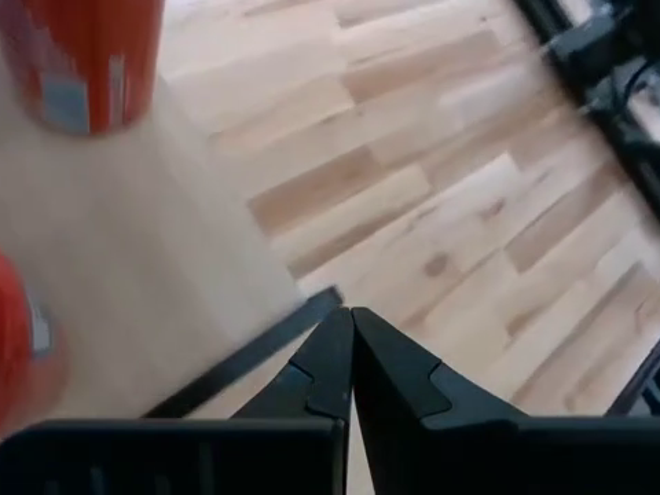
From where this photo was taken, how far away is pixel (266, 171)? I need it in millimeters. 428 mm
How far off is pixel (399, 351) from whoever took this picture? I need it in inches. 3.1 in
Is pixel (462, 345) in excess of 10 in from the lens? yes
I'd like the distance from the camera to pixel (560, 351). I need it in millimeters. 523 mm
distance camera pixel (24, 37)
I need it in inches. 6.1 in
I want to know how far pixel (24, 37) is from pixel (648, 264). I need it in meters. 0.747 m
